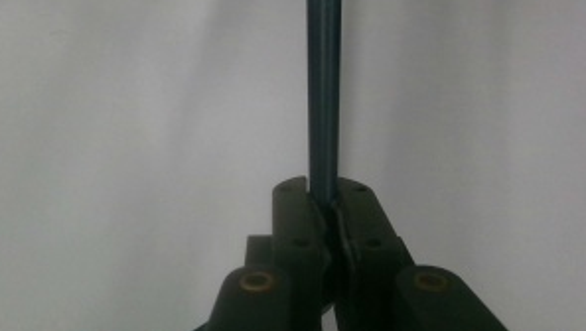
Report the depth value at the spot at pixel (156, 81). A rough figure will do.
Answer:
18 cm
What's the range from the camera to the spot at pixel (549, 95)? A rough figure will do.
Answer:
20 cm
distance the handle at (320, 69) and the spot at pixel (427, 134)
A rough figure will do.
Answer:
12 cm
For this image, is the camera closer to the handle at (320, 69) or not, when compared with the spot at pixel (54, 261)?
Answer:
yep
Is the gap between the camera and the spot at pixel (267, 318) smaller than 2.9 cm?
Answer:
nope
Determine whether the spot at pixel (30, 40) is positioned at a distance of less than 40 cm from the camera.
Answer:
yep
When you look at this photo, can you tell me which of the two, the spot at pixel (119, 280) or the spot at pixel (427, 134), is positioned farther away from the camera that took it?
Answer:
the spot at pixel (427, 134)
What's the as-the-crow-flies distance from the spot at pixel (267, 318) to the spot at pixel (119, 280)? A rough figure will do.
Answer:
10 cm
